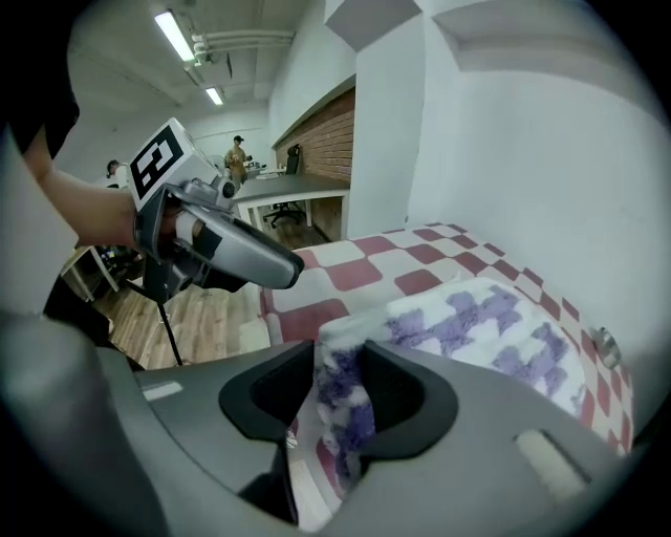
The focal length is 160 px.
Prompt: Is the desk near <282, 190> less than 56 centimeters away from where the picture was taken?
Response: nope

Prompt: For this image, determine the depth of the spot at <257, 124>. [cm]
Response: It's about 309.1 centimeters away.

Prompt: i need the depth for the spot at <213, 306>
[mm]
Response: Roughly 1193 millimeters from the viewpoint.

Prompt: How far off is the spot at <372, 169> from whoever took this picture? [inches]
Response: It's 23.0 inches away.

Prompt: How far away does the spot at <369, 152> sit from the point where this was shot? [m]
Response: Its depth is about 0.567 meters.

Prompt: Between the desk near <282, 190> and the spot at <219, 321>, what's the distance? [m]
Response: Approximately 1.143 meters.

